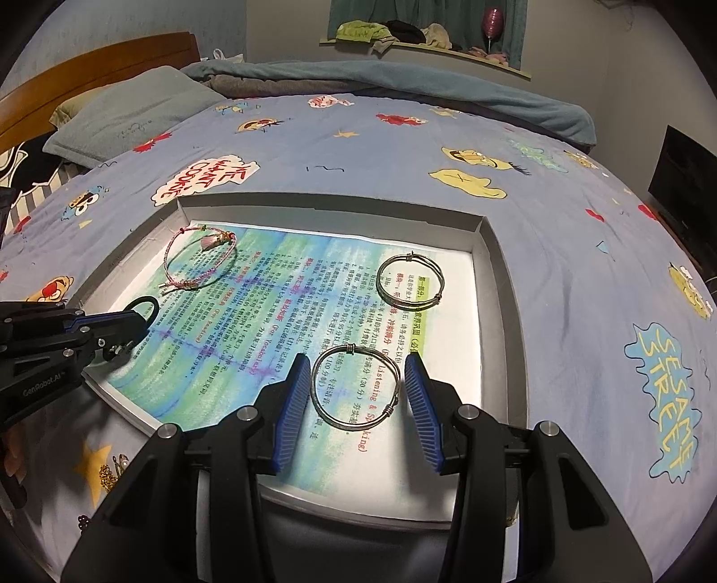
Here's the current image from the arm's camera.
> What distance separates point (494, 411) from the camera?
Depth: 11.0cm.
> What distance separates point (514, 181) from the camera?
Depth: 33.8cm.
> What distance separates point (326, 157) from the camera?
Depth: 36.2cm.
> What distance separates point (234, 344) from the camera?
Depth: 15.1cm.
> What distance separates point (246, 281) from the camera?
Depth: 18.8cm.
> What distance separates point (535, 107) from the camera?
Depth: 69.1cm.
